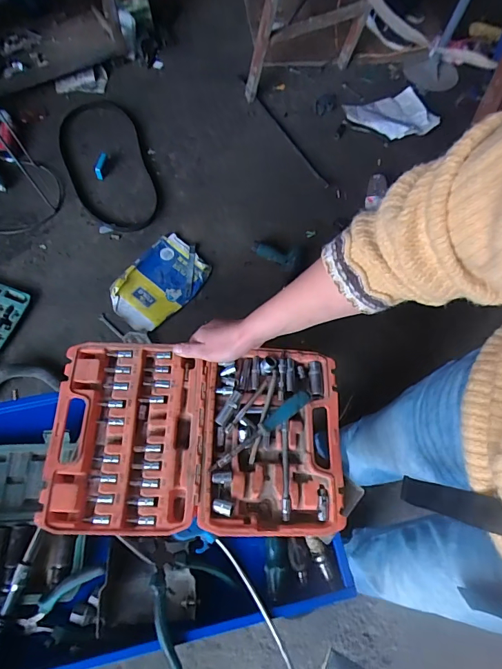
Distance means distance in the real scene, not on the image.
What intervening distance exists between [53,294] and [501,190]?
134.1cm

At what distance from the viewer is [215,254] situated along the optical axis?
4.568ft

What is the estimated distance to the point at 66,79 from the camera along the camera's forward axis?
146.3 cm

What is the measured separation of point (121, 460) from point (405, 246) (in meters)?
0.42

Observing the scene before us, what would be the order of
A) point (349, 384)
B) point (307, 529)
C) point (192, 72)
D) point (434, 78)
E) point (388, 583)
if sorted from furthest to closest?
point (434, 78), point (192, 72), point (349, 384), point (388, 583), point (307, 529)

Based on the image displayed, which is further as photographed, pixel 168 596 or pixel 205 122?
pixel 205 122

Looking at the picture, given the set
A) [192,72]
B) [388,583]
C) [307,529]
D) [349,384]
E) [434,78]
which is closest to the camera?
[307,529]

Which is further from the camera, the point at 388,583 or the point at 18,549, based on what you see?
the point at 388,583

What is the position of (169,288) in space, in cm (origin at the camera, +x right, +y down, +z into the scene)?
(-27.1, -15.2, 136.3)

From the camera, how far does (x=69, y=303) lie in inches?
52.18

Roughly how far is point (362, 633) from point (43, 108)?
6.356 feet

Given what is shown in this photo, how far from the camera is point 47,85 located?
57.24 inches

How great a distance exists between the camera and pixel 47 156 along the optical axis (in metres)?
1.43

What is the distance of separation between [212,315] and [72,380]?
0.83m

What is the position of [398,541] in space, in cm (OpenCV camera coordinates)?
(25.8, 36.2, 71.6)

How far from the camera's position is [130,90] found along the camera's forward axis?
1.50 metres

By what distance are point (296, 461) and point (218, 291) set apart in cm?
87.0

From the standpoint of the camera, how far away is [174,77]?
1.55 metres

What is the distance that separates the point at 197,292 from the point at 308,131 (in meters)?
0.82

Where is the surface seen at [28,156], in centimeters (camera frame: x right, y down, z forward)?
(-75.2, -60.3, 138.7)

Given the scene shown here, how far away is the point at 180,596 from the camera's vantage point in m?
0.55

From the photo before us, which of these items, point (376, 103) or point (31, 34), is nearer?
point (31, 34)

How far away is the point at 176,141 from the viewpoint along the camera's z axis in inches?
58.68
